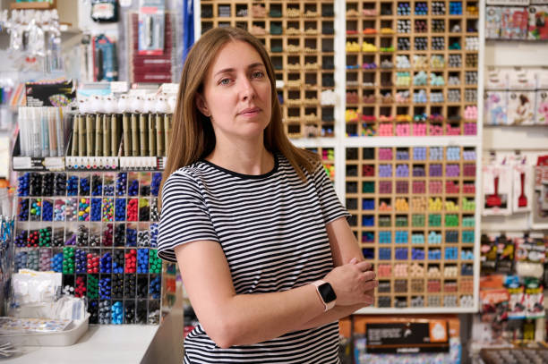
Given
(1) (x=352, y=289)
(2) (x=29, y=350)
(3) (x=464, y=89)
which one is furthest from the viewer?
(3) (x=464, y=89)

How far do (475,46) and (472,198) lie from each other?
1267mm

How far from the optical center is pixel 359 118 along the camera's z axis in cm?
416

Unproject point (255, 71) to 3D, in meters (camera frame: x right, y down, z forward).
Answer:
(-0.06, -0.34, 1.54)

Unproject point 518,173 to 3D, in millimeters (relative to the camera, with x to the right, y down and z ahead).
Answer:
(2118, -70, 4332)

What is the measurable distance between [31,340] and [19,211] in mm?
644

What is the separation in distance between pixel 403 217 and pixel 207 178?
119 inches

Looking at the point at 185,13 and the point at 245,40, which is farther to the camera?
the point at 185,13

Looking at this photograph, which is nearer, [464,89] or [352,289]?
[352,289]

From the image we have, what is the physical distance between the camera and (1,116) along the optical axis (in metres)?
4.37

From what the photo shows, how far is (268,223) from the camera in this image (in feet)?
4.85

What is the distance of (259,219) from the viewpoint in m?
1.48

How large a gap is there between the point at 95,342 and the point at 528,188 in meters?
3.76

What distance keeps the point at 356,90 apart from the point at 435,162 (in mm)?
893

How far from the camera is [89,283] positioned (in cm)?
240

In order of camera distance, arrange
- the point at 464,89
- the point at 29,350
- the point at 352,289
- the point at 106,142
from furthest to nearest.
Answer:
the point at 464,89 → the point at 106,142 → the point at 29,350 → the point at 352,289

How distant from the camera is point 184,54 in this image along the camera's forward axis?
4434 millimetres

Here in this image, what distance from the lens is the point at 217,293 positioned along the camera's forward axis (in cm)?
132

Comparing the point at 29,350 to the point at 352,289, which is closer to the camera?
the point at 352,289

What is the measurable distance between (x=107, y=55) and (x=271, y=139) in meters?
3.28

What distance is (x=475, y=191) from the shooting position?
13.8 feet

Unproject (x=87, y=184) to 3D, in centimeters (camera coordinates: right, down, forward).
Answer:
(-92, 1, 245)

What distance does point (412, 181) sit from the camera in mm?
4203
